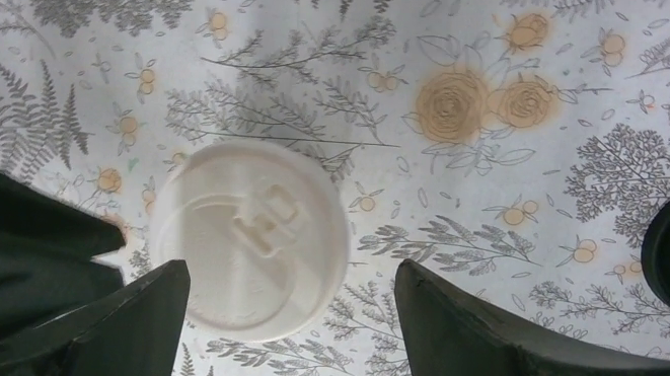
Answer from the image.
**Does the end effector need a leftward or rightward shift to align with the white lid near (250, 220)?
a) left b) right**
a

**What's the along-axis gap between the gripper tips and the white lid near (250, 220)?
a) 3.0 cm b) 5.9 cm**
a

